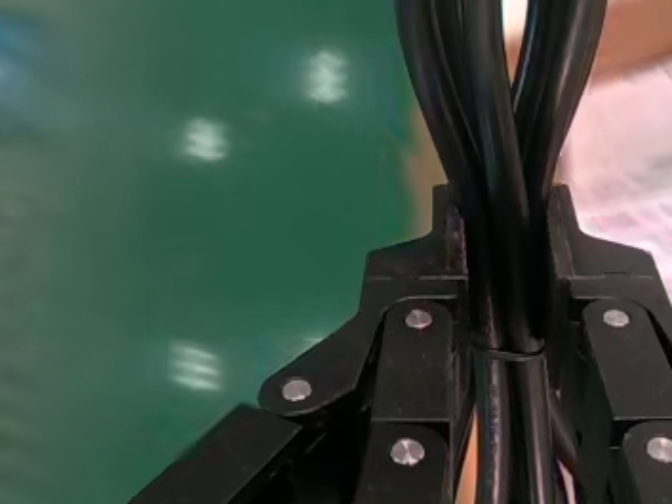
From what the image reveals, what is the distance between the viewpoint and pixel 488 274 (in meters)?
0.147

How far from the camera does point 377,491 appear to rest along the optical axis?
91 mm

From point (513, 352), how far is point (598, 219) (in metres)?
0.191

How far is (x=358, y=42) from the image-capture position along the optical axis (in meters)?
1.467

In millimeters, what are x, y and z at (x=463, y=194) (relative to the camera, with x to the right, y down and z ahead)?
(23, -10, 146)

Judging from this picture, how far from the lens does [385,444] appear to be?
3.84 inches

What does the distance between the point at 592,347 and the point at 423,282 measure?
0.032 metres

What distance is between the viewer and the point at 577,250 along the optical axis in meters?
0.137

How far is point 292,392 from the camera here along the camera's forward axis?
11.1cm

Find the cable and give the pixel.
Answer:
(499,16)

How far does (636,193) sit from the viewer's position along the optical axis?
0.308 metres

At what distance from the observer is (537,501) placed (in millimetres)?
143

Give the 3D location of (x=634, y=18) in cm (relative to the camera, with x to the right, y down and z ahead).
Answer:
(10.7, -8.4, 28.1)

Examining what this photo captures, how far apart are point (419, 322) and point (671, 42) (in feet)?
0.732
